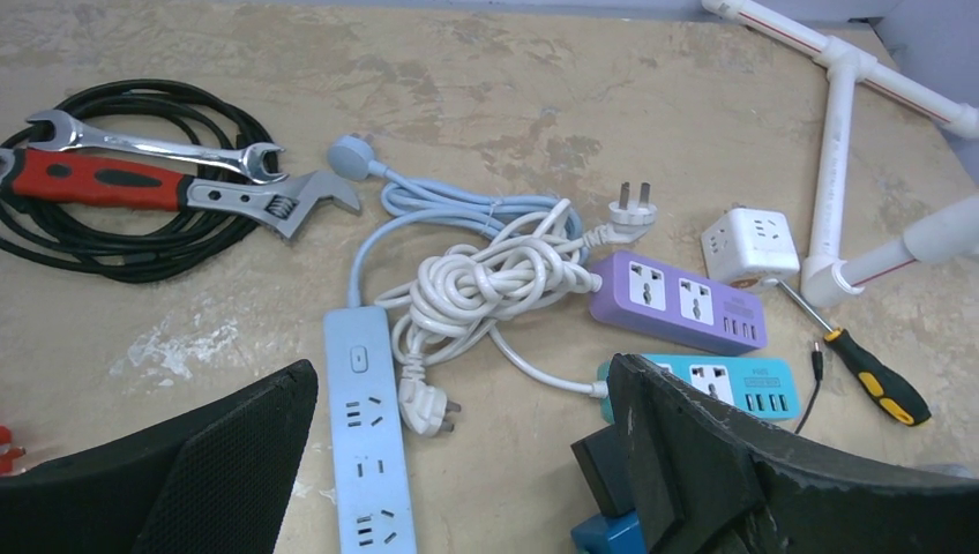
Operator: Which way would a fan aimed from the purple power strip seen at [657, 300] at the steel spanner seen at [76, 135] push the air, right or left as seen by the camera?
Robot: Left
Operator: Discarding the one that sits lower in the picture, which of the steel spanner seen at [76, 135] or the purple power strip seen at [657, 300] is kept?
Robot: The steel spanner
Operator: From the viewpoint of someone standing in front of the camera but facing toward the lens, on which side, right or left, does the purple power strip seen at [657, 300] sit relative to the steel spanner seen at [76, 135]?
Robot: Left
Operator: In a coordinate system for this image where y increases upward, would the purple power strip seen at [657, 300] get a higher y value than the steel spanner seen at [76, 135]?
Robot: No
